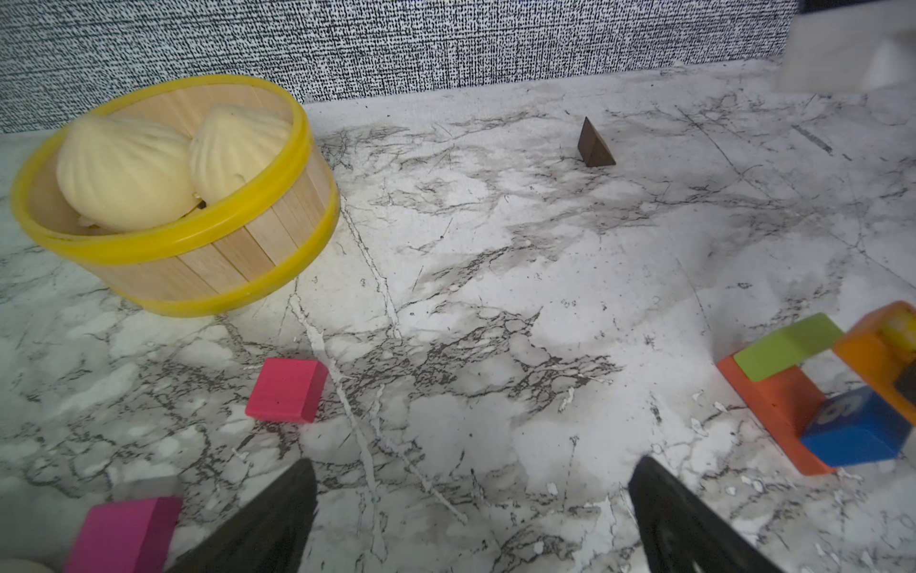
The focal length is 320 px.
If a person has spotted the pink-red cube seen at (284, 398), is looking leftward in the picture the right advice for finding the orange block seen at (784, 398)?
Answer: No.
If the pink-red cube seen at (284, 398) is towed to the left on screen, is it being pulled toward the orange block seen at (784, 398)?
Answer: No.
